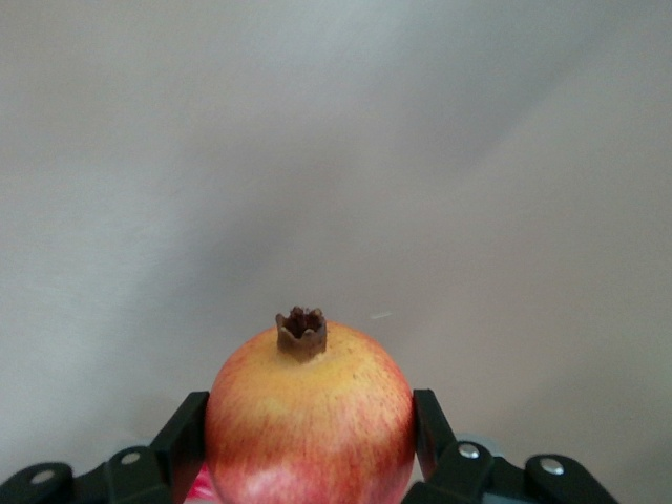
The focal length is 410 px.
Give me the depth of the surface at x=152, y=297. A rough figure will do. That's 0.37 m.
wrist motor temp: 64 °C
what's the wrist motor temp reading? The wrist motor is at 64 °C.
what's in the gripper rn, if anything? a pomegranate
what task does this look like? grasping a piece of fruit
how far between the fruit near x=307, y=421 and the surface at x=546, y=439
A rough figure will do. About 0.46 m apart.
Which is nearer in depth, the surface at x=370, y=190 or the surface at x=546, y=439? Looks like the surface at x=370, y=190.
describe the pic A red and yellow pomegranate sits between two black gripper fingers in front of a plain, blurry grey surface.
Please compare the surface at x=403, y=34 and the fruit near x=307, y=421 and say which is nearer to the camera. The fruit near x=307, y=421 is nearer the lens.
